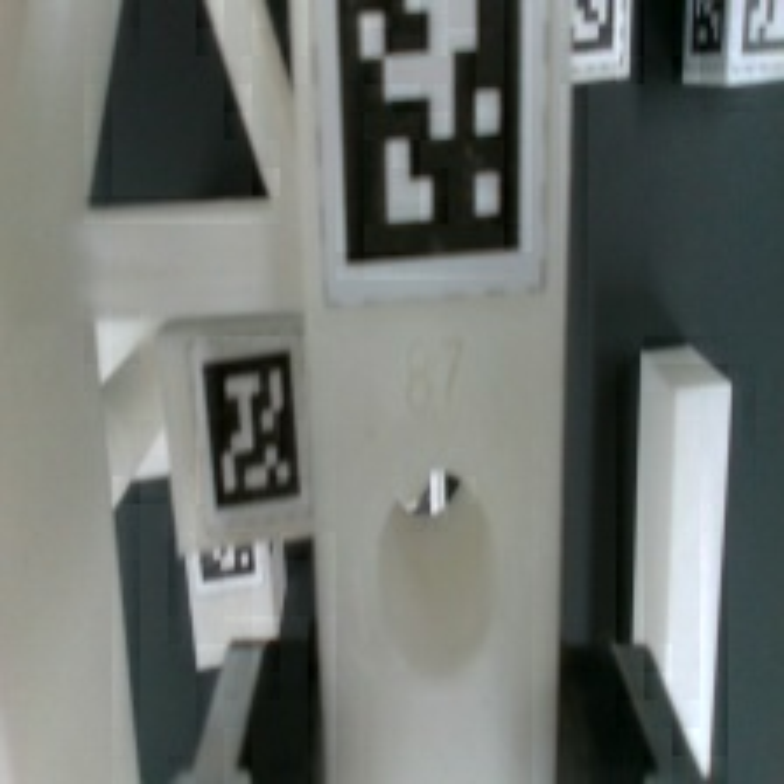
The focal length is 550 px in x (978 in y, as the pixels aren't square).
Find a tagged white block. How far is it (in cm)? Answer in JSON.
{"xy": [684, 400], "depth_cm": 20.3}
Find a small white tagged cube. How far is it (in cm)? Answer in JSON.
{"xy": [729, 43], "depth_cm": 18.4}
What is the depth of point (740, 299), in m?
0.229
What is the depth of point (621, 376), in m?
0.233
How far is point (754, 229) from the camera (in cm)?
22.4
